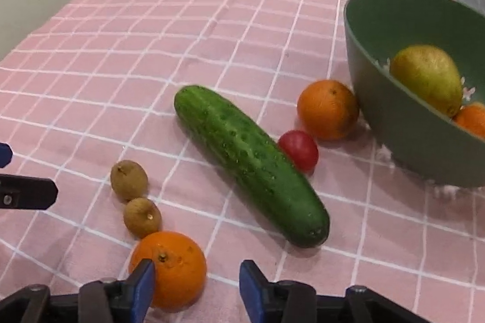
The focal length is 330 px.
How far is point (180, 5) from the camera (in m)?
0.379
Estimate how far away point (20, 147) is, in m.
0.289
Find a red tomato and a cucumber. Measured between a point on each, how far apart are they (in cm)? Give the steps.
Red tomato: pixel (299, 145), depth ~ 21.2 cm
Cucumber: pixel (240, 145), depth ~ 20.2 cm
Difference across the image ~ 4.1 cm
Depth difference = 21.2 - 20.2 = 1.0 cm
Straight-line distance = sqrt(difference across the image**2 + depth difference**2) = sqrt(4.1**2 + 1.0**2) = 4.2 cm
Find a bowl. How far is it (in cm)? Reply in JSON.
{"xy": [387, 18], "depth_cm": 23.5}
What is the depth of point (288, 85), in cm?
27.4
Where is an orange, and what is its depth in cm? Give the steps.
Pixel: (179, 258)
Opposite edges: (148, 234), (193, 302)
Span in the image = sqrt((193 - 148)**2 + (302 - 234)**2) = 82 px
Physical span ~ 4.6 cm
Depth = focal length * physical span / span in the image = 330 * 4.6 / 82 = 18.5 cm
